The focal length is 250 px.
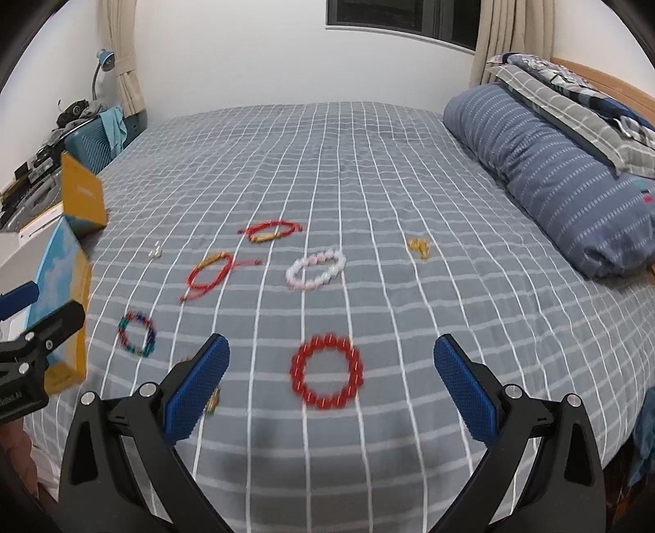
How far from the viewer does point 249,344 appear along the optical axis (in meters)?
0.239

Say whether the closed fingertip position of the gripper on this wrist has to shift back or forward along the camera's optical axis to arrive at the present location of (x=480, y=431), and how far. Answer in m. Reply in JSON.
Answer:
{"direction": "back", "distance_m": 0.069}

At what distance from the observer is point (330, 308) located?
27.7cm

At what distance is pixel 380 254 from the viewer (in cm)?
34.6

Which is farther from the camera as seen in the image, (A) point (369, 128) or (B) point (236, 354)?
(A) point (369, 128)

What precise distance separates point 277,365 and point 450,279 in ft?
0.788

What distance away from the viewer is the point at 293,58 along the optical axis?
2.654 ft

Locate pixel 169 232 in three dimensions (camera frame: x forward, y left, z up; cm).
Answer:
(37.5, 29.1, 6.2)

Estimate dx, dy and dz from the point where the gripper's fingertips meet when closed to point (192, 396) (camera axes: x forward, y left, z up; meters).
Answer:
(-0.059, 0.051, -0.009)

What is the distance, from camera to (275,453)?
165 mm

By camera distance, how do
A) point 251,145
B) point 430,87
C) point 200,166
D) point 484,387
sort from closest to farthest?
1. point 484,387
2. point 200,166
3. point 251,145
4. point 430,87

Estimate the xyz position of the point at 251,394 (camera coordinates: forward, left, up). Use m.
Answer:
(0.203, 0.076, -0.117)

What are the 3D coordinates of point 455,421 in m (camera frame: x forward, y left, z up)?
(0.185, -0.114, -0.145)

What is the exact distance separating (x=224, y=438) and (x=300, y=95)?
1198 millimetres

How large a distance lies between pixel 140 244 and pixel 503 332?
1.869 ft

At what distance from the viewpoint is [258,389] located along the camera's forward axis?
208mm

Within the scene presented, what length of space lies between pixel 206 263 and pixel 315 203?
0.225 metres

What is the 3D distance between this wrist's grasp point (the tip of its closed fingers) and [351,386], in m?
0.113

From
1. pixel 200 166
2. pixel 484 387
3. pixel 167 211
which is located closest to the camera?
pixel 484 387

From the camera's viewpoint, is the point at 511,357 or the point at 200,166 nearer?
the point at 511,357

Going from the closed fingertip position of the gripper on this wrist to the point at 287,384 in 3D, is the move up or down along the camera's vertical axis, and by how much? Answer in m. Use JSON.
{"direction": "down", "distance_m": 0.072}

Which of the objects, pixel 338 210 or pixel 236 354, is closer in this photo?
pixel 236 354

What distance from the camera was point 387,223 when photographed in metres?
0.407

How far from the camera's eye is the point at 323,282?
0.998 feet

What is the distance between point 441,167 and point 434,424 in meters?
0.658

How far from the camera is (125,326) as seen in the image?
0.236 meters

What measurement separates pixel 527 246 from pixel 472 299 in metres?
0.211
